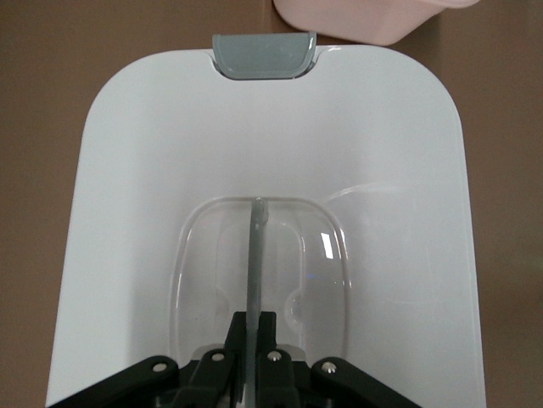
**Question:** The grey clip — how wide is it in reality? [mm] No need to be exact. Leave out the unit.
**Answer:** 25

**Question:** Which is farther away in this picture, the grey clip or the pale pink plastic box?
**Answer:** pale pink plastic box

